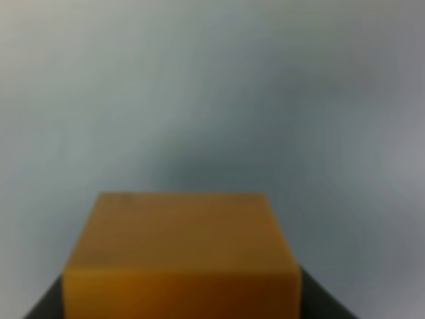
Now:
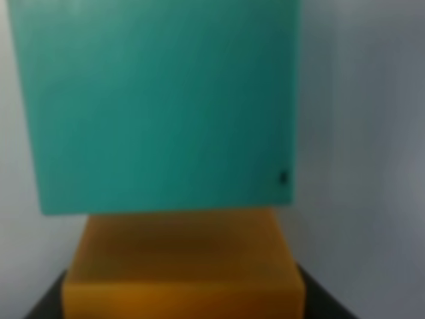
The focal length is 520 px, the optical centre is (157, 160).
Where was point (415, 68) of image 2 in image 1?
out of view
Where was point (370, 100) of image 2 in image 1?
out of view
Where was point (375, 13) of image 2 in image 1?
out of view
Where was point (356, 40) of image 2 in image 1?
out of view
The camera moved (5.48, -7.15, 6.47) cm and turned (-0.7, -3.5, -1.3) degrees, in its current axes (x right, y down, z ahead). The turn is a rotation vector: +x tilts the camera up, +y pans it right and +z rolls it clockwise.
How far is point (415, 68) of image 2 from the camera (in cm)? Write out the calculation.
In image 1: out of view, so can't triangulate
Depth ≈ 11.0 cm
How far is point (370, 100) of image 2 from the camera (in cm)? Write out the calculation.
In image 1: out of view, so can't triangulate
Depth ≈ 11.3 cm
